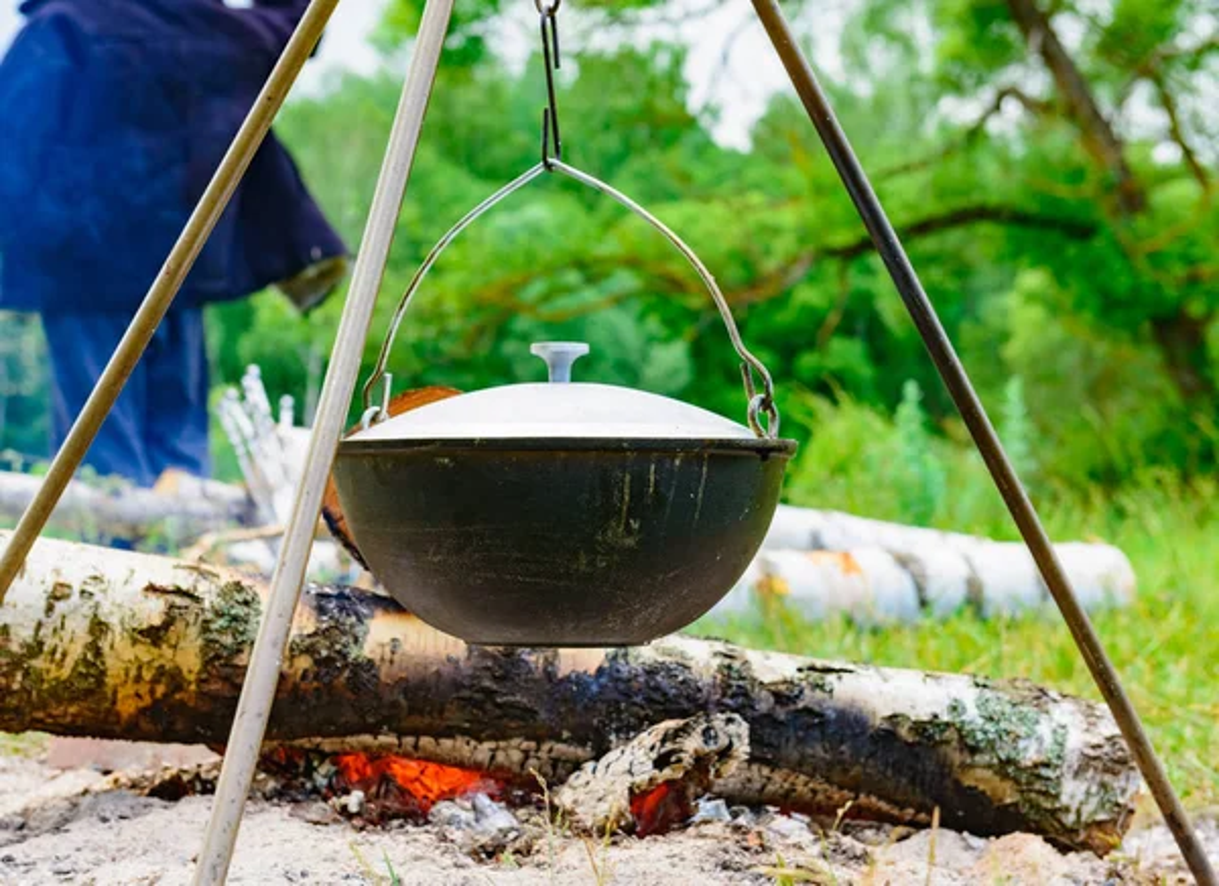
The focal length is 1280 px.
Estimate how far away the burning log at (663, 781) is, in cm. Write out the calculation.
Edge pixels: (570, 827), (749, 726)
Real size: about 31.4 cm
Size in the image = sqrt((749 - 570)^2 + (827 - 726)^2) = 206 px
Depth = focal length * real size / size in the image = 1280 * 31.4 / 206 = 195.1 cm
